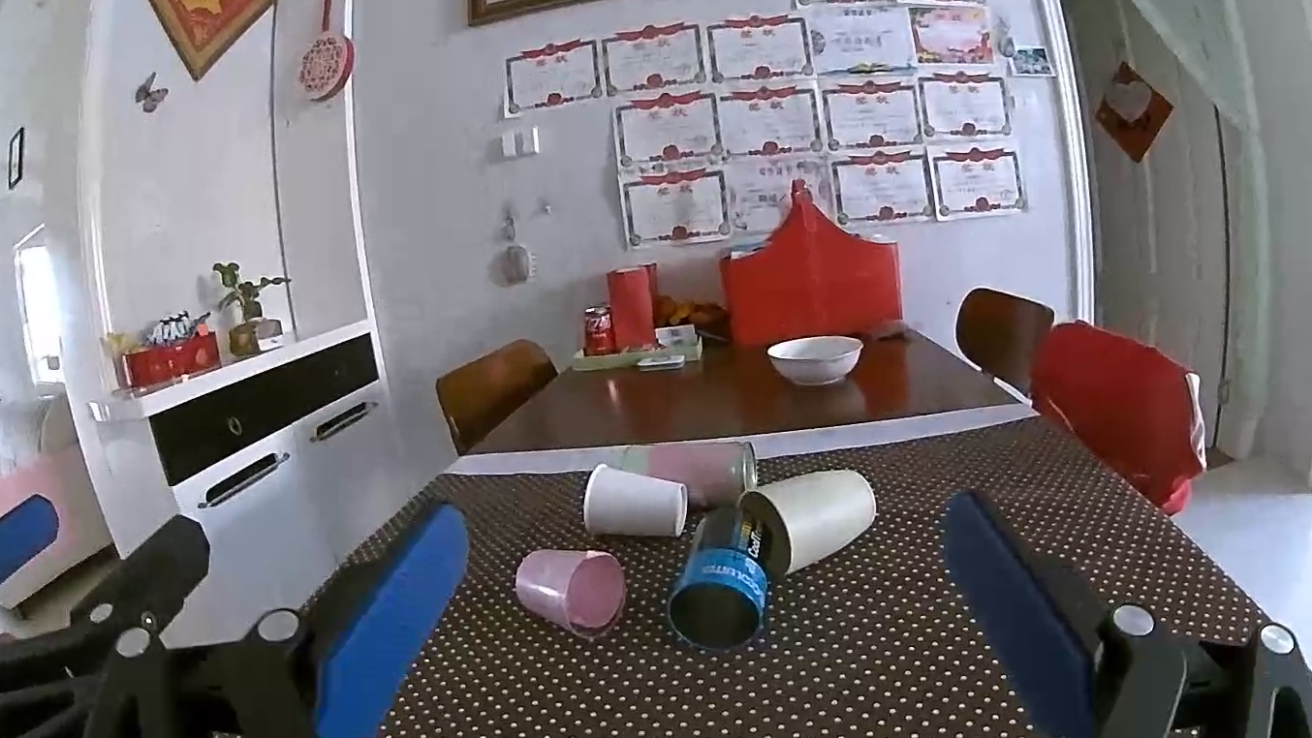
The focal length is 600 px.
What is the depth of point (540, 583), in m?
0.421
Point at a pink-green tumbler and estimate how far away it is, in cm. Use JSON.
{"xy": [692, 467], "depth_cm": 61.0}
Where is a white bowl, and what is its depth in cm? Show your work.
Position in the image: (815, 359)
Edge pixels: (771, 361), (858, 361)
Span in pixels = 858 − 771 = 87 px
Real span ≈ 15.2 cm
Depth = focal length × real span / span in pixels = 600 × 15.2 / 87 = 104.8 cm
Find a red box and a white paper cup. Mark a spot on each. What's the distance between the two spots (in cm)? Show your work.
Red box: pixel (809, 293), depth ≈ 137.6 cm
White paper cup: pixel (634, 501), depth ≈ 56.0 cm
Difference in the image plane ≈ 39.8 cm
Depth difference = 137.6 − 56.0 = 81.6 cm
Straight-line distance = √(difference in the image plane² + depth difference²) = √(39.8² + 81.6²) = 90.8 cm
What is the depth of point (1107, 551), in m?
0.405
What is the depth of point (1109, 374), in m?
0.740
